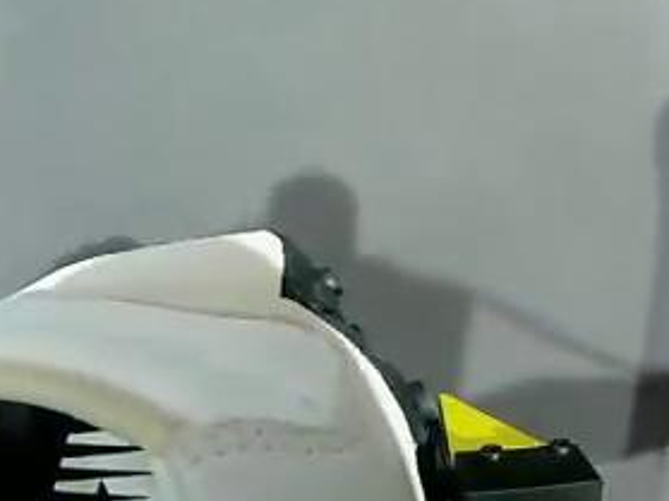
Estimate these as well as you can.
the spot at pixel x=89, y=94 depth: 40.1 centimetres
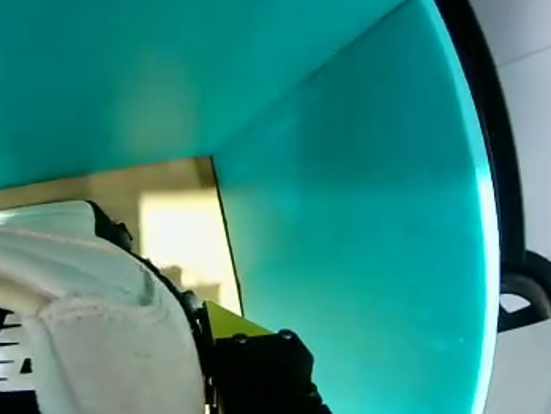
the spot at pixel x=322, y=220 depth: 11.5 centimetres
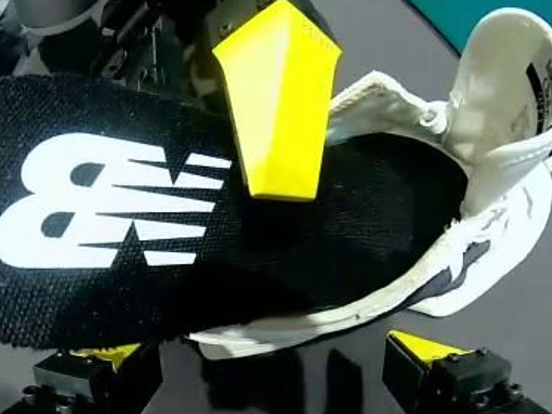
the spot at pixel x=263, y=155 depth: 6.3 centimetres
